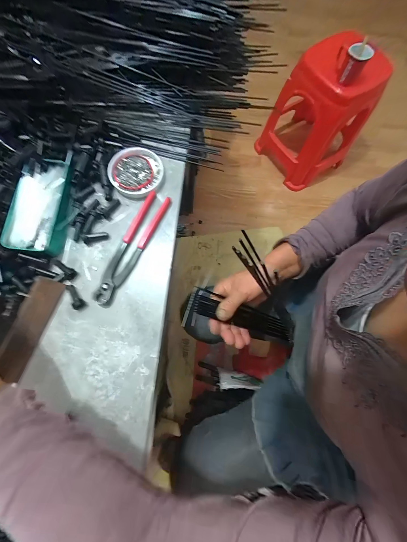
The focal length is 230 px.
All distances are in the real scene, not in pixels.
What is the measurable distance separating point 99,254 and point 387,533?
1.283 feet

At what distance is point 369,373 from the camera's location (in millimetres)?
205

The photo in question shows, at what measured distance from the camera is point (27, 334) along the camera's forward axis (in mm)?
325

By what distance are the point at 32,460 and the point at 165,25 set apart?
0.571 metres

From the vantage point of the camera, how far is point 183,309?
0.566m

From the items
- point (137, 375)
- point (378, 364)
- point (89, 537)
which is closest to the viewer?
point (89, 537)

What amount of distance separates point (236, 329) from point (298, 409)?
0.866 ft

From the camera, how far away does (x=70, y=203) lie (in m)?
0.364

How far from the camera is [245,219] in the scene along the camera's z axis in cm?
130.2

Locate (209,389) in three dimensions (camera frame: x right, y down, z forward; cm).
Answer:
(2.6, 53.0, 101.1)

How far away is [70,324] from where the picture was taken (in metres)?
0.332

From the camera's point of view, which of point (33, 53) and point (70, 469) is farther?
point (33, 53)

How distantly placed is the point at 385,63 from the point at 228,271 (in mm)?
1023

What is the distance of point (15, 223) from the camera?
0.338 meters

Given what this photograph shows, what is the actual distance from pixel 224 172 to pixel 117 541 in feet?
4.731

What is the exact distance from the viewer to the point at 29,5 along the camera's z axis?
0.361 m

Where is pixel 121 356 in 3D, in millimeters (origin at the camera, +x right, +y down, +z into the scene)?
(-118, 123, 322)

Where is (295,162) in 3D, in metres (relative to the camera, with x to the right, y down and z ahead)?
(0.514, -0.608, 1.261)

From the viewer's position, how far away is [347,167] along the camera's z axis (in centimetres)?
146.6

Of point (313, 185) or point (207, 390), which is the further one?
point (313, 185)

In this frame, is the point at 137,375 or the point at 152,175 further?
the point at 152,175

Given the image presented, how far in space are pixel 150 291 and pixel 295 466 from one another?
401mm

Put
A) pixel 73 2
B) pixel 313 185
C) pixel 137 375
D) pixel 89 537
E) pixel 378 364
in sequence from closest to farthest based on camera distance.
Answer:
pixel 89 537 → pixel 378 364 → pixel 137 375 → pixel 73 2 → pixel 313 185
